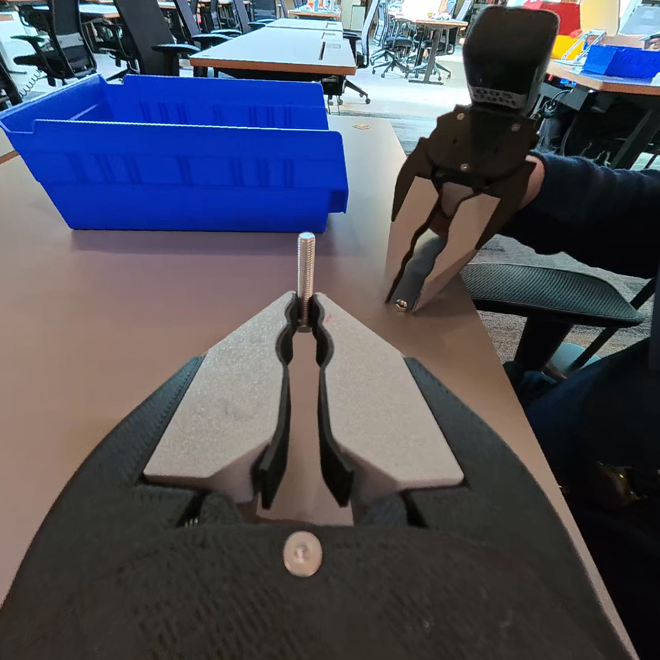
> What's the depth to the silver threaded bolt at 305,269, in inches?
4.8 in
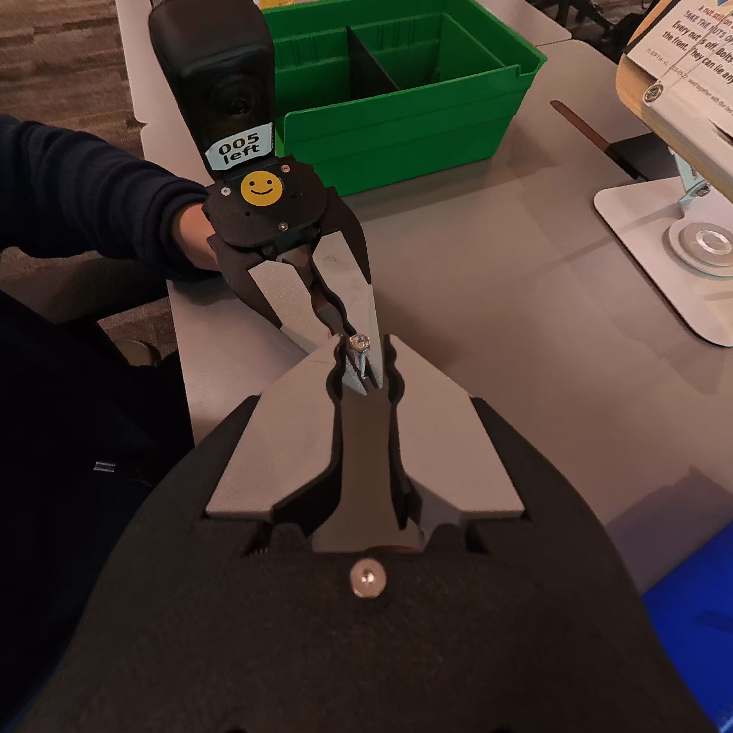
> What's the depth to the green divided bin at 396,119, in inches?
12.2 in
